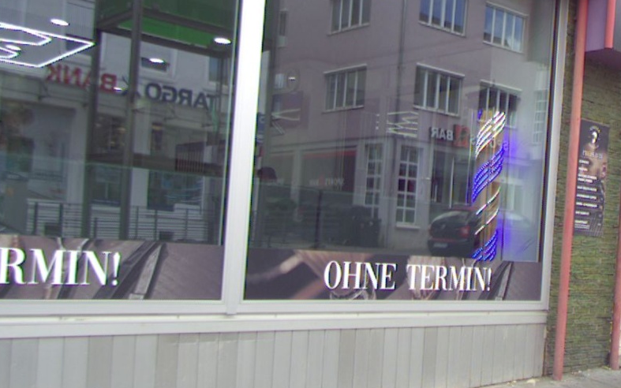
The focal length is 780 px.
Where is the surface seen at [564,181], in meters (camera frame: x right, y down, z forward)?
(2.08, -0.10, 6.22)

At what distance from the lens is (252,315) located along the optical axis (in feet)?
15.3

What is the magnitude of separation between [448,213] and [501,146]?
1002mm

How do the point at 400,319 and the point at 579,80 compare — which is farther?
the point at 579,80

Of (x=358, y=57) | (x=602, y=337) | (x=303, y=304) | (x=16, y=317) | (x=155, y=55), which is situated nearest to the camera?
(x=16, y=317)

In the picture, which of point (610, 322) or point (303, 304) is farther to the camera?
point (610, 322)

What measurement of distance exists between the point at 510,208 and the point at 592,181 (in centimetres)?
73

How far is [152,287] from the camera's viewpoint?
170 inches

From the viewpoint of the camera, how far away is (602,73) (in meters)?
6.54

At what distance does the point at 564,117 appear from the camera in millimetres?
6278

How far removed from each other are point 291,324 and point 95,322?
3.85 ft

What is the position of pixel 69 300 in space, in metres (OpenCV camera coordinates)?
(-1.20, 0.52, 4.13)

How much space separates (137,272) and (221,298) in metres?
0.52

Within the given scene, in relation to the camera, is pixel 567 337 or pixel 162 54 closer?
pixel 567 337

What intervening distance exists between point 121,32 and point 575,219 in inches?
237

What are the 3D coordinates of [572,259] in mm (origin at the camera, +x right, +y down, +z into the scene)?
(2160, 517, 6241)

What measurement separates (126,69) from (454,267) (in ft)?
26.2

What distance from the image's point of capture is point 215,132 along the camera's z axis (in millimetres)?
12168

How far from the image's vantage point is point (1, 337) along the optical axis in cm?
395

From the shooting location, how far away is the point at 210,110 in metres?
12.2

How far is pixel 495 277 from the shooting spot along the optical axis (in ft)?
19.2

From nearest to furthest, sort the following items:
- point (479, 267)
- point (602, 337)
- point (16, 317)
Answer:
point (16, 317), point (479, 267), point (602, 337)

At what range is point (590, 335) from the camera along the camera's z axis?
254 inches
